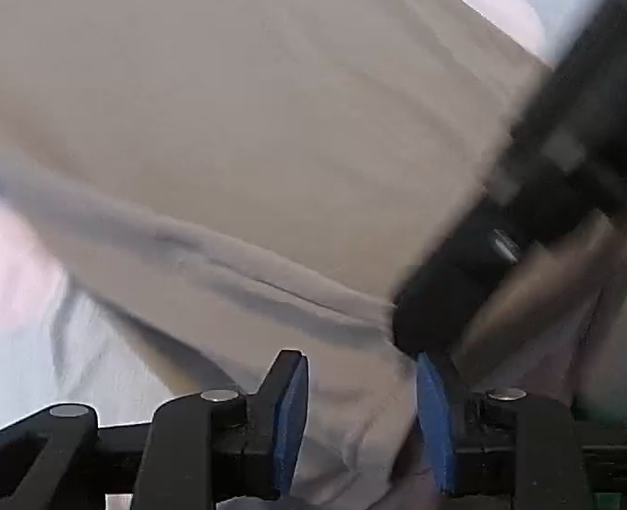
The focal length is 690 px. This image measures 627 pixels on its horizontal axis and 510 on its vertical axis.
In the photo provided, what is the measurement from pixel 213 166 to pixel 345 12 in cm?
13.9

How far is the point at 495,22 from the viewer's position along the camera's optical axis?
0.390 m

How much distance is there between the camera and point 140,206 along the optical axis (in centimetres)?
28.7

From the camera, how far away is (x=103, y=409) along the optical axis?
9.29 inches

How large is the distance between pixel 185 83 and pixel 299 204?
9.5 cm

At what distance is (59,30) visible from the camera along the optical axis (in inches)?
13.96

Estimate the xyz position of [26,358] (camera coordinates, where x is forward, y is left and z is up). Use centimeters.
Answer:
(24.4, 11.0, -4.1)

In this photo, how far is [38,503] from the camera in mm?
74

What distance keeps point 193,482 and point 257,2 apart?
344 mm

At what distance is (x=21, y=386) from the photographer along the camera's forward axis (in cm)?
23.7

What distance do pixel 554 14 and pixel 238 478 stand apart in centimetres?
39.2

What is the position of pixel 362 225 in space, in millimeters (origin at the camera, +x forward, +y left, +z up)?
(293, -21, 12)

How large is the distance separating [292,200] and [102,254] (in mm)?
85

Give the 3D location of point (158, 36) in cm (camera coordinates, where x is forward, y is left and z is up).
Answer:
(35.6, 8.6, 11.8)

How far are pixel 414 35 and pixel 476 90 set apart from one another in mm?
51

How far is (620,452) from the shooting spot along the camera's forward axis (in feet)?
0.296

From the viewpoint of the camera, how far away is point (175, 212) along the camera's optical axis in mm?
289

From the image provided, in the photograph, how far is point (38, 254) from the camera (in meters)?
0.270
